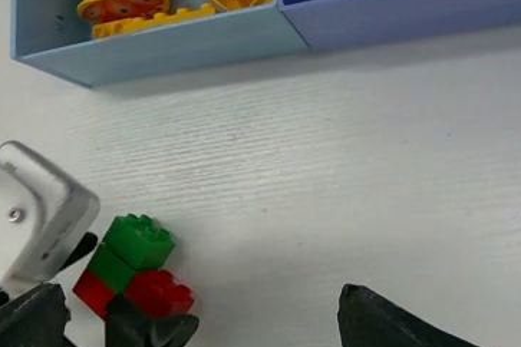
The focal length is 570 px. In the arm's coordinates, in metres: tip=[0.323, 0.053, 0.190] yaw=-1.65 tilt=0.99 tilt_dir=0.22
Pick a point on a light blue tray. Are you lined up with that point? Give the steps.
Light blue tray: at (161, 59)
Spot straight below the gripper: (342, 275)
Error right in the image ≈ -0.100 m
Error up in the image ≈ 0.131 m
Image right, in the arm's axes = (cos(yaw), sin(yaw)) = (cos(-1.65), sin(-1.65)) = (-0.079, -0.997)
Image up, in the arm's axes = (-sin(yaw), cos(yaw)) = (0.997, -0.079)
Move = error right × image right + error up × image up = -0.100 × (-0.079, -0.997) + 0.131 × (0.997, -0.079) = (0.139, 0.089) m
Goal = tip + move = (0.323, 0.053) + (0.139, 0.089) = (0.462, 0.142) m
Length of the move = √(0.139² + 0.089²) = 0.165 m
Lined up (within 0.02 m)? 0.165 ≥ 0.02, so no
